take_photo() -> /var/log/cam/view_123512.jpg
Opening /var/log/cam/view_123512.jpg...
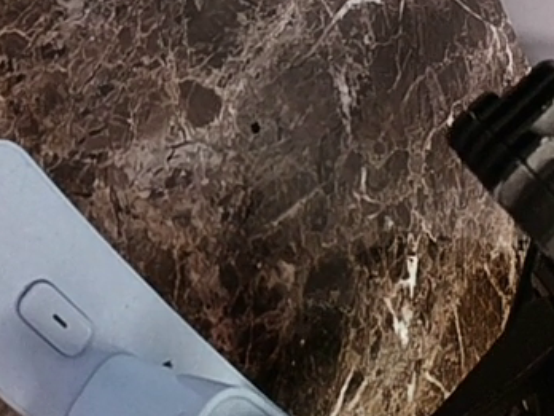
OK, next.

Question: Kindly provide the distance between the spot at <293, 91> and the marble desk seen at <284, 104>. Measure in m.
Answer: 0.008 metres

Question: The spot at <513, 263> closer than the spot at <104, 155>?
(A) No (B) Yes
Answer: A

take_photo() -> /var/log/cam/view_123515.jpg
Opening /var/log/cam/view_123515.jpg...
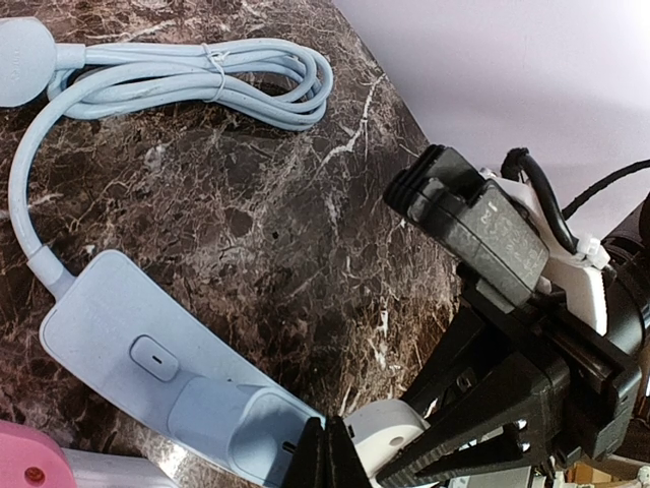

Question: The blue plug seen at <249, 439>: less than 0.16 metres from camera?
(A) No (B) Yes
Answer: B

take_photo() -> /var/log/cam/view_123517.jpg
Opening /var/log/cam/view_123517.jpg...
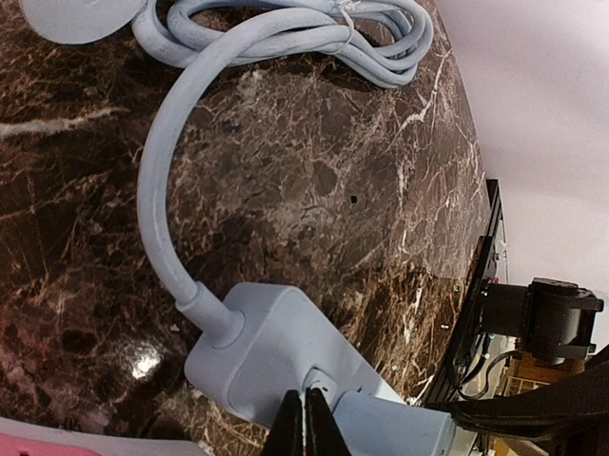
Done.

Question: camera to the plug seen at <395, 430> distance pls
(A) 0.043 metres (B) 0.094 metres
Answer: B

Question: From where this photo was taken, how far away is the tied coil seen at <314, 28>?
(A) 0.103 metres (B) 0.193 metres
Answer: A

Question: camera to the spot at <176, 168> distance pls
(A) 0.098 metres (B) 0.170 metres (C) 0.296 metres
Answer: A

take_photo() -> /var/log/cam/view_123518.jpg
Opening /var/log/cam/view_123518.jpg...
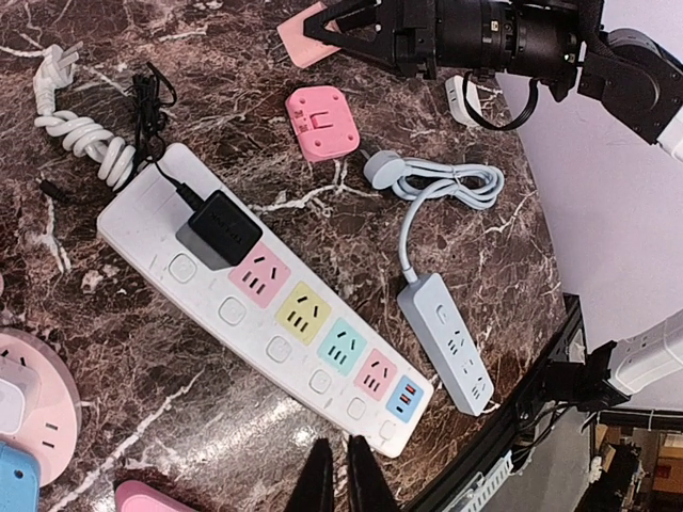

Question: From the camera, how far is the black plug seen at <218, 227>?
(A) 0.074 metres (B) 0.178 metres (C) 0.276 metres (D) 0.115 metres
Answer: B

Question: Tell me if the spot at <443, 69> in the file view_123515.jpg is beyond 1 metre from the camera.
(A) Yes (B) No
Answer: B

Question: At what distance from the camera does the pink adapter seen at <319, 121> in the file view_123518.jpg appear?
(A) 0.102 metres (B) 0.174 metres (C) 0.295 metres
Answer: C

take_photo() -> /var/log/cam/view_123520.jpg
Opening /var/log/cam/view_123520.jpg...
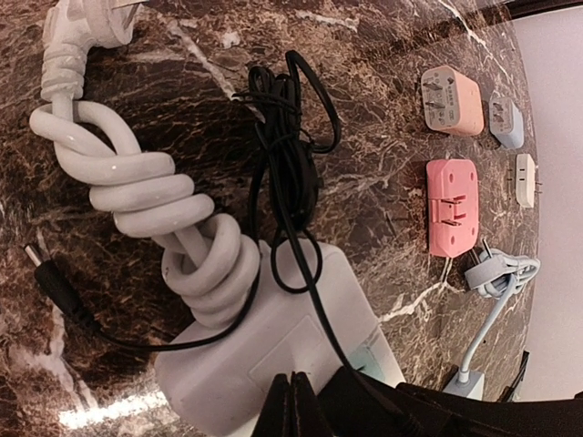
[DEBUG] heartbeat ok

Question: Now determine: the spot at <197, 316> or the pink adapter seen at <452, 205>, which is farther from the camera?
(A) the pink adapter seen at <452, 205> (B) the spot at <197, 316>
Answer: A

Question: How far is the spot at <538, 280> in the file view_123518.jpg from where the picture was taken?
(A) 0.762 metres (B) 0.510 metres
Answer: B

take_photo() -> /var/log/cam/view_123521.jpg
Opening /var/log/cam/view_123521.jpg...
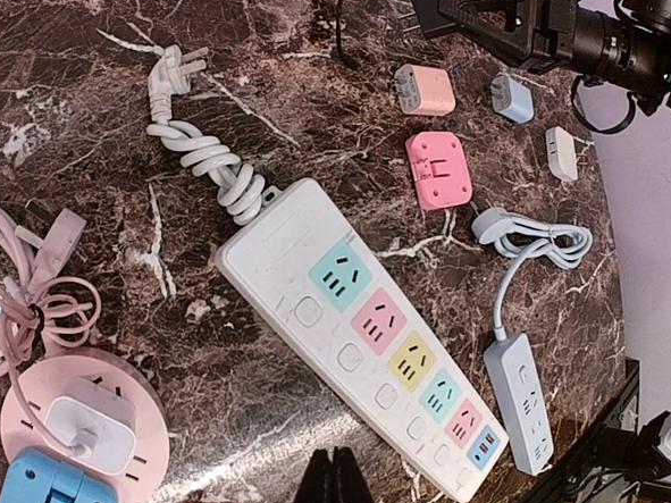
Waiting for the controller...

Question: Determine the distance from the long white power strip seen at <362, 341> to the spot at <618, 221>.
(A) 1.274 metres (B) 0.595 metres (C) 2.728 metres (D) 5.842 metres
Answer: B

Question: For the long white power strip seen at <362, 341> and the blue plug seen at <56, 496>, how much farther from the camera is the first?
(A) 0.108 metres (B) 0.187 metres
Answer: A

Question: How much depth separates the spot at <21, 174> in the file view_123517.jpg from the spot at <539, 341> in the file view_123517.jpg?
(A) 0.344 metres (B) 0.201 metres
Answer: B

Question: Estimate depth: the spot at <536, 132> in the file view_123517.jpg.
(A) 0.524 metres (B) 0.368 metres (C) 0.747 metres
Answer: B

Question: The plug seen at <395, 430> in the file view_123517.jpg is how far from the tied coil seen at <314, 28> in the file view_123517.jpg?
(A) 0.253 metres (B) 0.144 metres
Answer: B

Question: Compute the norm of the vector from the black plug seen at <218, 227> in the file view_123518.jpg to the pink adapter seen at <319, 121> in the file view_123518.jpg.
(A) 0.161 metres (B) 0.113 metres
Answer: A

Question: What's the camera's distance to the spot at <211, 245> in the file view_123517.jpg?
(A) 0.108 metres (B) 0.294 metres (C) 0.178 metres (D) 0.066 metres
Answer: A

